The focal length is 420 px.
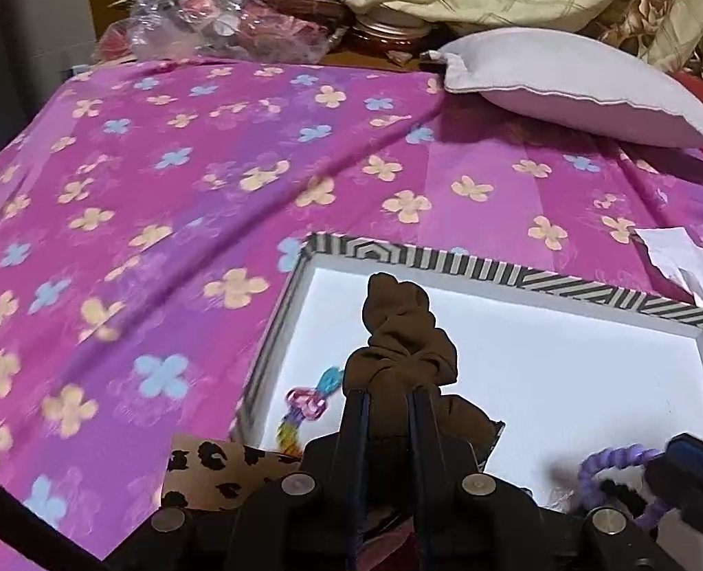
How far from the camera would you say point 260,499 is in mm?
75

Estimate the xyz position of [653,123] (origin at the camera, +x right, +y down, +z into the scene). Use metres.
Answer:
(0.347, -0.195, 0.375)

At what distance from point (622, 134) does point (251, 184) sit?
1.434 ft

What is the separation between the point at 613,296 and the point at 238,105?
0.466 metres

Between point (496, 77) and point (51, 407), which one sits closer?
point (51, 407)

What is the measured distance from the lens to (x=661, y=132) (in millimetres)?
393

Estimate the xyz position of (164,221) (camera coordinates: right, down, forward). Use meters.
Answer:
(-0.168, -0.057, 0.349)

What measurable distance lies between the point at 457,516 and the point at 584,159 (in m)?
0.495

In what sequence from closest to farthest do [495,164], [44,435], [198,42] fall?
1. [44,435]
2. [495,164]
3. [198,42]

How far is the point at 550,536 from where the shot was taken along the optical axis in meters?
0.063

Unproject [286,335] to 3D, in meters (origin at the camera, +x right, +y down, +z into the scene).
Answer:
(-0.041, 0.031, 0.262)

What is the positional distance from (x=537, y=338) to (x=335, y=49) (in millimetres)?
667

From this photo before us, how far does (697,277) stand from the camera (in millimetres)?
284

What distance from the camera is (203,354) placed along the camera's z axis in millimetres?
266

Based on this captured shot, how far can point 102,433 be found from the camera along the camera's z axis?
22.3 cm

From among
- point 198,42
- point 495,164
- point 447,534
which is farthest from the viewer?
point 198,42

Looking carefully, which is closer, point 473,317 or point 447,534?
point 447,534

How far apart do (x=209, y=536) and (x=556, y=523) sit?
2.70 inches

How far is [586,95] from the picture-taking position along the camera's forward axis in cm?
35.9

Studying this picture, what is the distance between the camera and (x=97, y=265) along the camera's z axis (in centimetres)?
31.5

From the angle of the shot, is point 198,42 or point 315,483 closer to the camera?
point 315,483

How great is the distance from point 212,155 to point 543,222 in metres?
0.339

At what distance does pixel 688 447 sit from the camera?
111mm
